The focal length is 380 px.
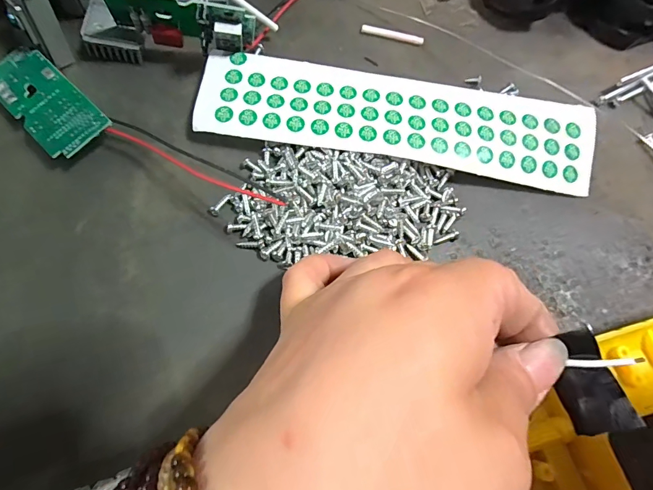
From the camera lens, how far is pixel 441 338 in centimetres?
8.9

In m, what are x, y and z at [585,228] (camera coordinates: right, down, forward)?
(0.140, -0.009, 0.220)

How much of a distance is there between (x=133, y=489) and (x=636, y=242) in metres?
0.255

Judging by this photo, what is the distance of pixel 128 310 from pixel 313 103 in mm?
145

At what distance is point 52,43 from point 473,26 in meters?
0.262

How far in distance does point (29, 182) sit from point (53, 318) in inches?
2.89

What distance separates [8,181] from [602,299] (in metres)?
0.311

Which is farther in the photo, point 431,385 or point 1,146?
point 1,146

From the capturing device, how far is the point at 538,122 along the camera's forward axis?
0.225 metres

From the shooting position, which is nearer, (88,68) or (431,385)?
(431,385)

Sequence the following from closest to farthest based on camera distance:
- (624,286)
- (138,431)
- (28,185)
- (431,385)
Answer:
(431,385) → (138,431) → (28,185) → (624,286)

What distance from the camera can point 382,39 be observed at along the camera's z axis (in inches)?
9.91

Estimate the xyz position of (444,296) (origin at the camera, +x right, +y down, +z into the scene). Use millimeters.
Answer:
(29, 13, 97)

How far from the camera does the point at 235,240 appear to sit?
0.192 metres

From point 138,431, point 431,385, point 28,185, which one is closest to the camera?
point 431,385

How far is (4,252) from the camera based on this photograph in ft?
0.571

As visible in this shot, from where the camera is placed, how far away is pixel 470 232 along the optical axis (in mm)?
213

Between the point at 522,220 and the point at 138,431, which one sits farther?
the point at 522,220

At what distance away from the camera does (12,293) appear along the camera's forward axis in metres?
0.173

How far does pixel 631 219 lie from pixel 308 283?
0.189 meters

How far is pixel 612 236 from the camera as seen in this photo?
22.0 cm

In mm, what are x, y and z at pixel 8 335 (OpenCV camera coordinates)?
(-151, 43, 167)

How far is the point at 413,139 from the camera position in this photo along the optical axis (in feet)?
0.682
